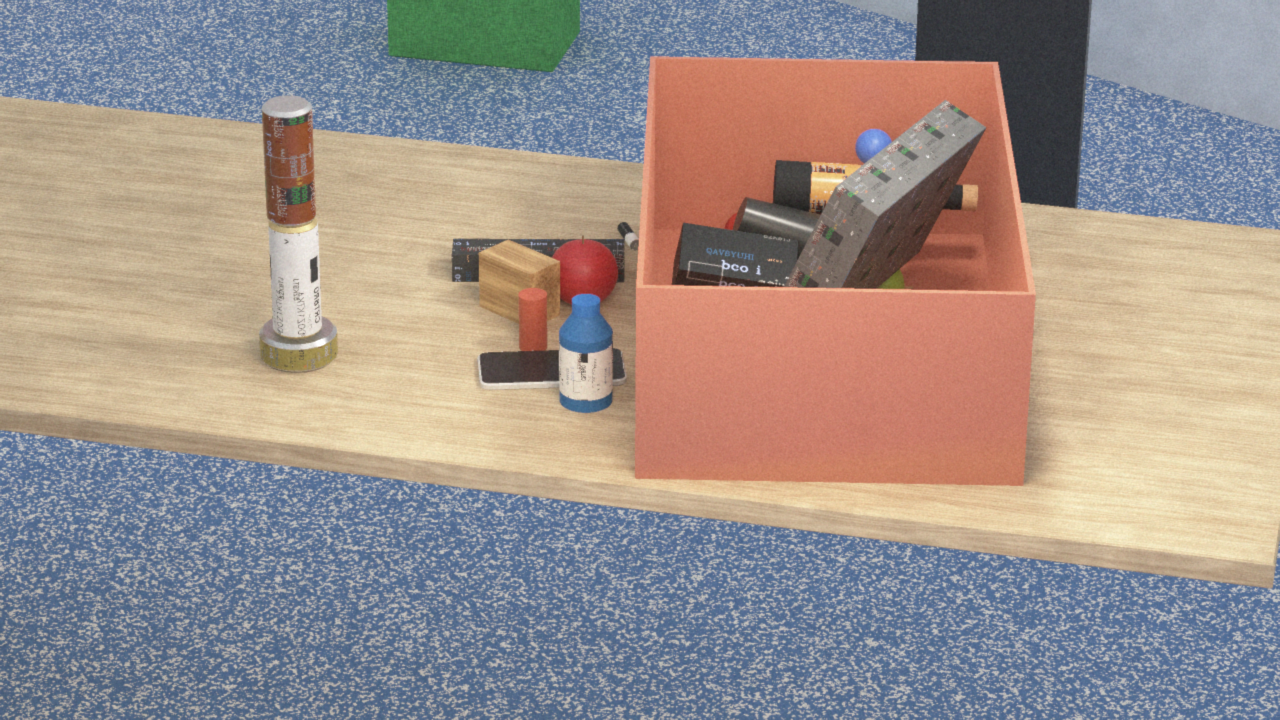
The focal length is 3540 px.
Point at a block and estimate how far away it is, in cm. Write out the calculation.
Pixel: (514, 276)
Edges: (479, 282), (559, 282)
Apparent span = 559 - 479 = 80 px
Real span ≈ 9.3 cm
Depth = focal length * real span / apparent span = 3540 * 9.3 / 80 = 411.5 cm
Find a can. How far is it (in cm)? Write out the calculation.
Pixel: (298, 349)
Edges: (260, 346), (337, 343)
Apparent span = sqrt((337 - 260)^2 + (346 - 343)^2) = 77 px
Real span ≈ 8.3 cm
Depth = focal length * real span / apparent span = 3540 * 8.3 / 77 = 381.6 cm
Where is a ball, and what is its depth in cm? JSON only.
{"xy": [871, 144], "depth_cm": 403.1}
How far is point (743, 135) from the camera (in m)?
4.121
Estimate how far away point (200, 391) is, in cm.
381.8
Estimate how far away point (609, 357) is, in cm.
376.7
